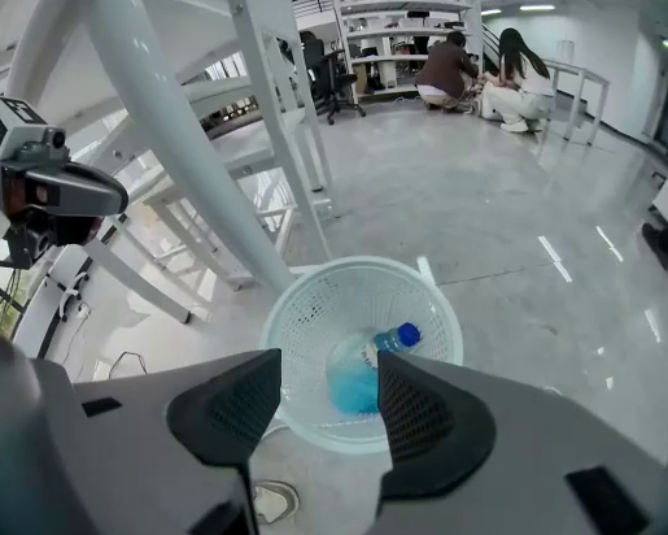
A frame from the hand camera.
Which of these is closer to the viewer: the spot at pixel column 362, row 79 or the bin? Answer 'missing' if you can't see it. The bin is nearer.
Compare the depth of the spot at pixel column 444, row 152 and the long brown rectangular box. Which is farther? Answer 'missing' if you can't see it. missing
